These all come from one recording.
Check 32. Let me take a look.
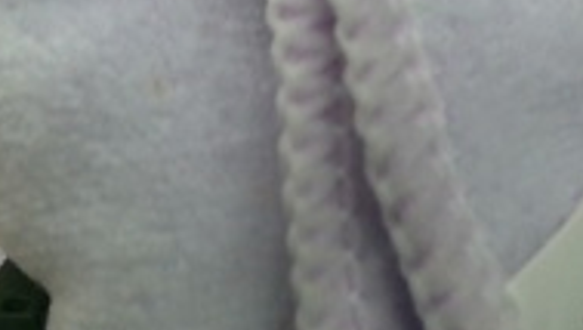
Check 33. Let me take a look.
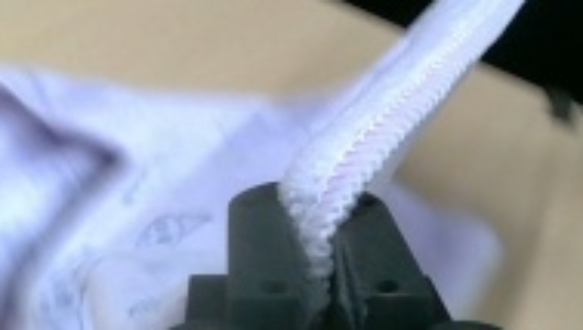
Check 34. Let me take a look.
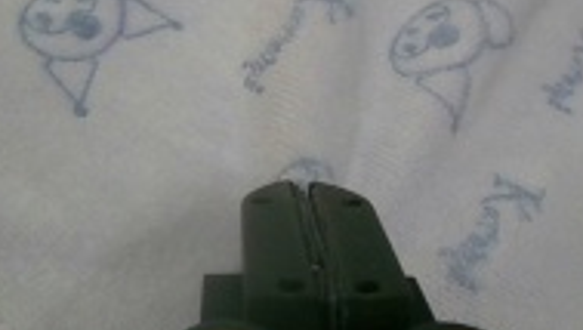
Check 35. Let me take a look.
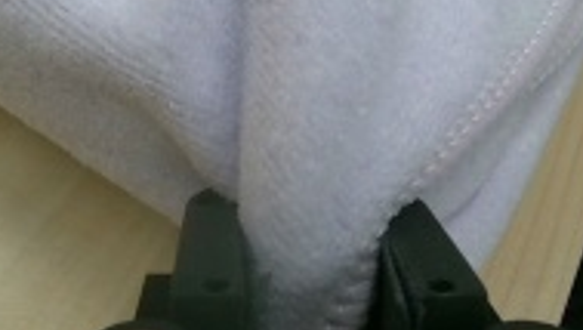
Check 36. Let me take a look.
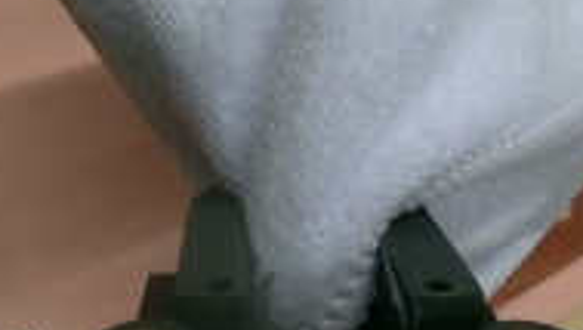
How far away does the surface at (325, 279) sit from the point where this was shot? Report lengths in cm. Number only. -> 8.9
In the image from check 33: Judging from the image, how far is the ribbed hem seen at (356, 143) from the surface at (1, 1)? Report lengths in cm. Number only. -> 44.3
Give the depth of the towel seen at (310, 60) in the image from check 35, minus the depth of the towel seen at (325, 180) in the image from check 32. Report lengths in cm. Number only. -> 2.6
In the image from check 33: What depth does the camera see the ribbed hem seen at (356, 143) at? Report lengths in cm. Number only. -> 11.3
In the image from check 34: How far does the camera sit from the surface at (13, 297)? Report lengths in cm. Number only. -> 9.1
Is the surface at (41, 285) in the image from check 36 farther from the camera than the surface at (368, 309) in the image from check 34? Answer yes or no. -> yes
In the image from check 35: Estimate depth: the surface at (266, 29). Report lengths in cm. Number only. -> 9.4
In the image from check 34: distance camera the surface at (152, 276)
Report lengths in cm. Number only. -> 9.9
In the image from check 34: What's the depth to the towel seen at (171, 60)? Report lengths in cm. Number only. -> 12.4
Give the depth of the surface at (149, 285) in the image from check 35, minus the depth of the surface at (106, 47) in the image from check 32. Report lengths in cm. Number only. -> 2.3
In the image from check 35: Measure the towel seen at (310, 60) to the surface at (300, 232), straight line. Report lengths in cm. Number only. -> 2.4
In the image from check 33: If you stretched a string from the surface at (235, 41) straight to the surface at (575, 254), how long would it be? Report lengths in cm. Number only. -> 27.6
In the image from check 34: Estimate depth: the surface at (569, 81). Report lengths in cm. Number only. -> 16.0
